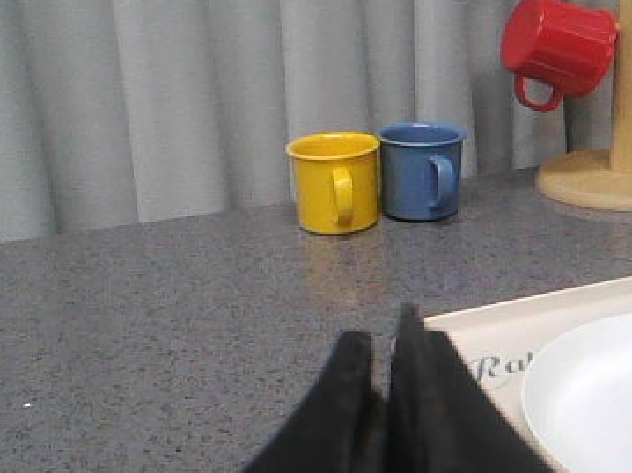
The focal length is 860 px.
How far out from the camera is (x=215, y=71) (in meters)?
0.753

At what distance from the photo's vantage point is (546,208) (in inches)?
28.51

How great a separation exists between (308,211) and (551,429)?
337 millimetres

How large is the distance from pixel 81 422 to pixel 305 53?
1.284 feet

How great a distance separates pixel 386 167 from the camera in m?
0.715

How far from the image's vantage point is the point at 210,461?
1.406 feet

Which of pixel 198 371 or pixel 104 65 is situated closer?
pixel 198 371

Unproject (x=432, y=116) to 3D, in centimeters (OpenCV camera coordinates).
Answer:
(10.7, -11.1, 78.7)

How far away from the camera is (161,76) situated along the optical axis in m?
0.736

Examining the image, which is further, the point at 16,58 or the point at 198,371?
the point at 16,58

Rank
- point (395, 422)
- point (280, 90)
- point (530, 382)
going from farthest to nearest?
point (280, 90) > point (530, 382) > point (395, 422)

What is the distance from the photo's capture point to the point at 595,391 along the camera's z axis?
442 millimetres

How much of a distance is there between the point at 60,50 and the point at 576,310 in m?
0.462

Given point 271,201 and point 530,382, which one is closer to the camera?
point 530,382

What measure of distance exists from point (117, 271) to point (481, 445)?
0.610 m

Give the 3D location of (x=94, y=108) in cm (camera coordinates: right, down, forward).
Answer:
(-18.6, -10.9, 74.6)

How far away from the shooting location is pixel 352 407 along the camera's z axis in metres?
0.096

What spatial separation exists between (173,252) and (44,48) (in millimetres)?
198

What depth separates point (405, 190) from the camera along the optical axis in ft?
2.316

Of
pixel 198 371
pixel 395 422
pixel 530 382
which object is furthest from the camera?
pixel 198 371

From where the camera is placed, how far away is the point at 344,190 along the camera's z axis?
674 mm

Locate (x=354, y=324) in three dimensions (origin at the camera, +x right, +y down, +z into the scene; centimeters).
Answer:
(2.5, 5.6, 55.0)

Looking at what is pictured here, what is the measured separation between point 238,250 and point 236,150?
0.418 ft
